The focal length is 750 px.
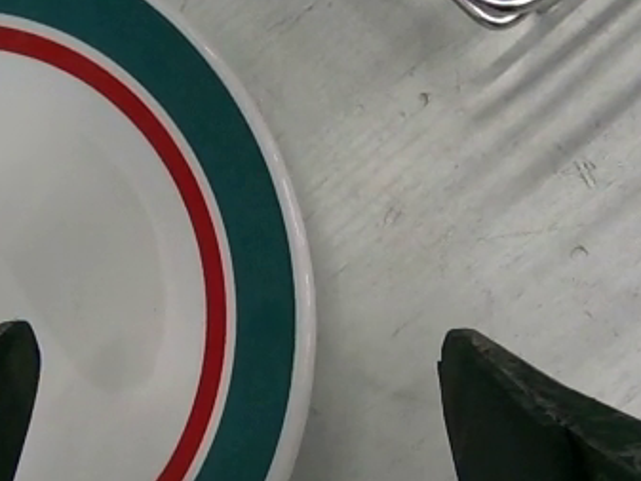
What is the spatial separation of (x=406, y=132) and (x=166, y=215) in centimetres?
6.7

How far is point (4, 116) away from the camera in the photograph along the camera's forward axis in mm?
201

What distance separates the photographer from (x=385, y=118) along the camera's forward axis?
0.20 meters

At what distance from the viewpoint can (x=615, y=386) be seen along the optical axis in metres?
0.19

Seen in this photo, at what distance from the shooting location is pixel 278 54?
0.20m

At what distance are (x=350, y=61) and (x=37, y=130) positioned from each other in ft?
0.29

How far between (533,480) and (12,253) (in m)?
0.15

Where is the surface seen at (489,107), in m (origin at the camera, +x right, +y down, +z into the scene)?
(0.044, -0.034, 0.199)

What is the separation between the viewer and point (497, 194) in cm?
19.7

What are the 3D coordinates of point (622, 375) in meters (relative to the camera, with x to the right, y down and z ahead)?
(0.075, 0.034, 0.191)

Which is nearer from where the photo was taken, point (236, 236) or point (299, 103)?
point (236, 236)

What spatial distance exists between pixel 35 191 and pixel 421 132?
0.11m

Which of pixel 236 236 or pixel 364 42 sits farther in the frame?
pixel 364 42

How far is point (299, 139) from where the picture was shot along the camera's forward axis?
204 mm

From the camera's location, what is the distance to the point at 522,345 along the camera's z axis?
19.5 cm

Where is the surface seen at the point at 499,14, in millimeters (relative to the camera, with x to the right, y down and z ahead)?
(46, -58, 198)

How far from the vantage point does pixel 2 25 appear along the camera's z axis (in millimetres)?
193

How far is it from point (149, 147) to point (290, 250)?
0.05m

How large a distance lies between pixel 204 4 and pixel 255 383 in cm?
10.6

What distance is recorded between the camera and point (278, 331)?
17.3 centimetres
